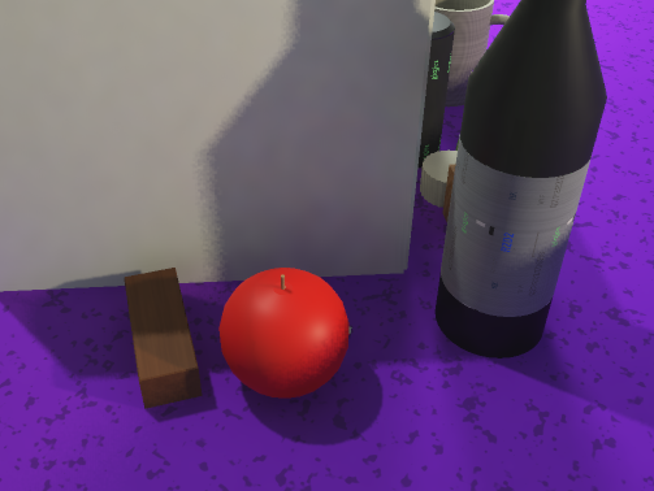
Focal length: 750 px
**Depth estimate for the bottle at pixel <527, 135>, please.
[1] 405 mm [2] 627 mm**
[1] 405 mm

**Depth estimate for the block at pixel <161, 338>, please.
[1] 748 mm [2] 487 mm**
[2] 487 mm

**Depth estimate for the point at <40, 487>, please.
[1] 880 mm [2] 216 mm [3] 436 mm**
[3] 436 mm

**Depth estimate for the point at <342, 179>, please.
[1] 844 mm [2] 319 mm [3] 519 mm**
[3] 519 mm

**Depth estimate for the point at <437, 164>, please.
[1] 648 mm [2] 1227 mm [3] 2325 mm [4] 342 mm**
[1] 648 mm

**Depth estimate for the point at <516, 282>, please.
[1] 473 mm [2] 830 mm [3] 1458 mm [4] 2562 mm**
[1] 473 mm

**From the camera, how far is the point at <458, 163>?
[1] 283 mm [2] 176 mm [3] 738 mm [4] 457 mm**
[4] 457 mm

**What's the distance from my viewpoint to the point at <298, 131>?
[1] 490 mm [2] 1419 mm [3] 834 mm**
[1] 490 mm

